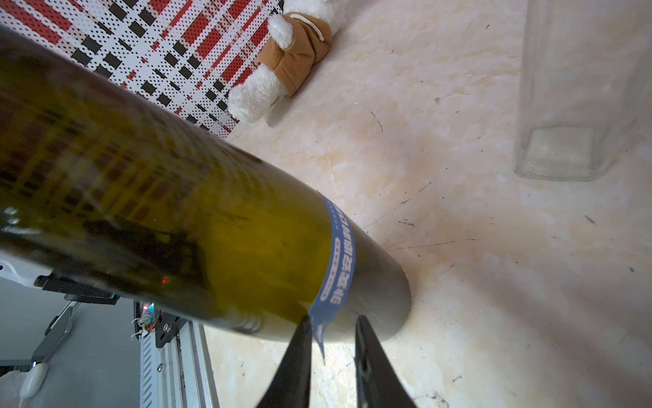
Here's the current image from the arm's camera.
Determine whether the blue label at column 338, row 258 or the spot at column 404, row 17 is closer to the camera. The nearer one is the blue label at column 338, row 258.
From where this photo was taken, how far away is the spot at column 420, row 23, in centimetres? Estimated at 36 cm.
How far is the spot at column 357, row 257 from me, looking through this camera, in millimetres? Depth: 115 mm.
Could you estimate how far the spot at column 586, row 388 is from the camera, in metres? 0.14 m, roughly.
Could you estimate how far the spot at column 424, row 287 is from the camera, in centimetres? Depth: 21 cm.
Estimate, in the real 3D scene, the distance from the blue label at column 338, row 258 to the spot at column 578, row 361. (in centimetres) 17 cm
